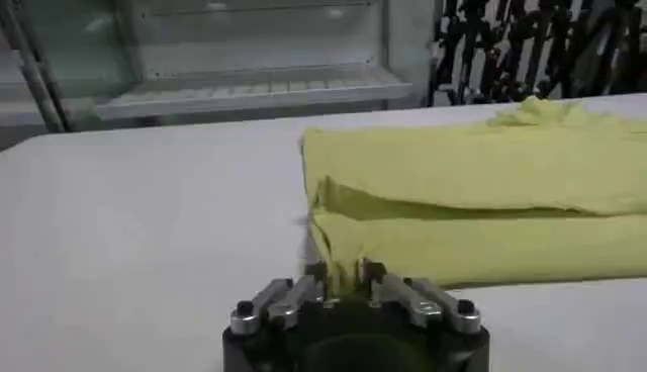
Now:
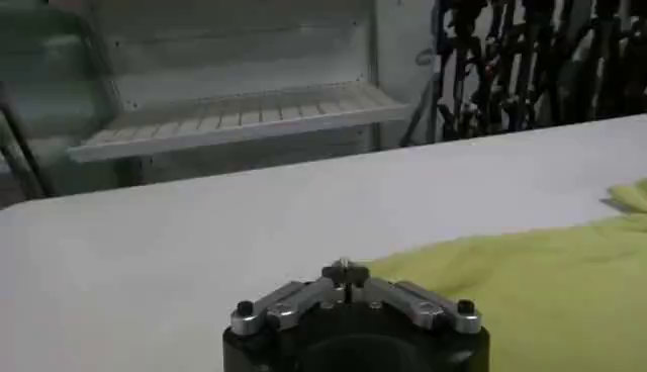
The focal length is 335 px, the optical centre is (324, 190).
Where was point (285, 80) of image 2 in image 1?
[298, 58]
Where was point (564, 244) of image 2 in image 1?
[489, 181]
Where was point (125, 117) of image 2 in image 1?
[148, 84]
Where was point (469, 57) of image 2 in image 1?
[478, 40]
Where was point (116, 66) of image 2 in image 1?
[141, 36]
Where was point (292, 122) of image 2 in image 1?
[298, 95]
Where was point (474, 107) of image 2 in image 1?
[478, 92]
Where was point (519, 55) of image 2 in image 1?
[530, 40]
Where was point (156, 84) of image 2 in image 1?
[177, 55]
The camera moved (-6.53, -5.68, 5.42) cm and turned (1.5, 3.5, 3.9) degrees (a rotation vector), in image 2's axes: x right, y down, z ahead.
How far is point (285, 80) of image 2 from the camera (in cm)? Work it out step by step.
In image 1: (298, 58)
Lens distortion: small
Without the rotation = (298, 58) rotated by (-1.5, -3.5, -3.9) degrees = (269, 70)
Disparity in x = 269 - 285 = -16 px
Pixels from centre = 269 - 324 = -55 px
Depth = (focal length * move right - pixels from centre * move ahead) / disparity = (335 * (-6.53) - (-55) * 5.42) / (-16) = (-2187.55 - (-298.1)) / (-16) = -1889.45 / (-16) = 118.1 cm
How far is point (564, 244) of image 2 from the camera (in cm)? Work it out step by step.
In image 1: (489, 181)
Lens distortion: small
Without the rotation = (489, 181) rotated by (-1.5, -3.5, -3.9) degrees = (464, 180)
Disparity in x = 464 - 564 = -100 px
Pixels from centre = 464 - 324 = 140 px
Depth = (focal length * move right - pixels from centre * move ahead) / disparity = (335 * (-6.53) - 140 * 5.42) / (-100) = (-2187.55 - 758.8) / (-100) = -2946.35 / (-100) = 29.5 cm
